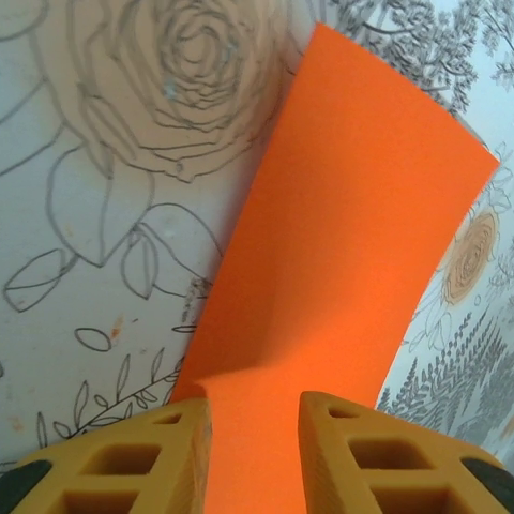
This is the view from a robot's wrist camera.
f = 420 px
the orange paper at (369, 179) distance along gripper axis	2.7cm.
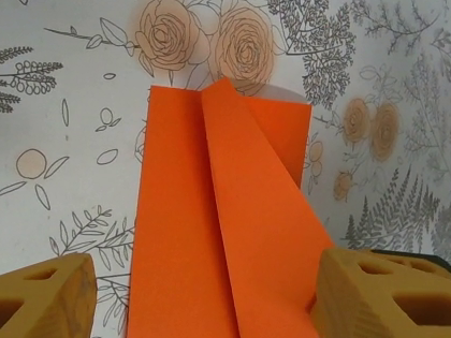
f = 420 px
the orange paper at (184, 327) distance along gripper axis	5.2cm.
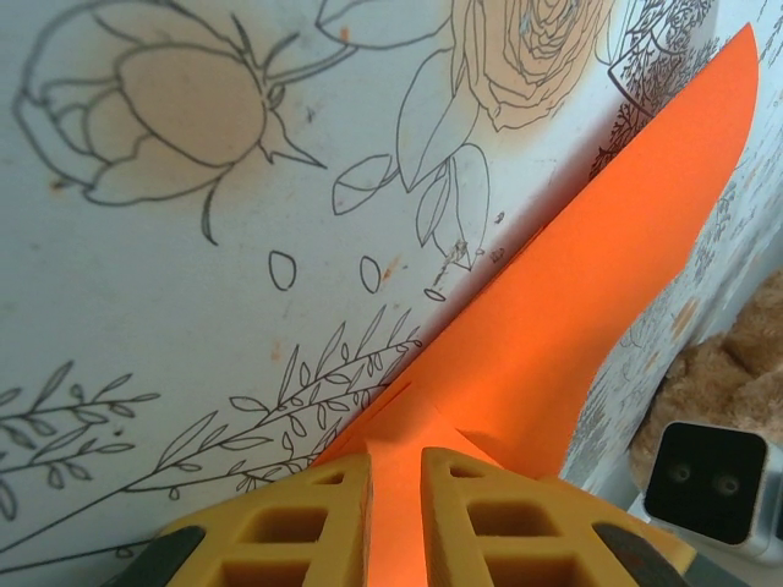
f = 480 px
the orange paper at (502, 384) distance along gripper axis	2.8cm.
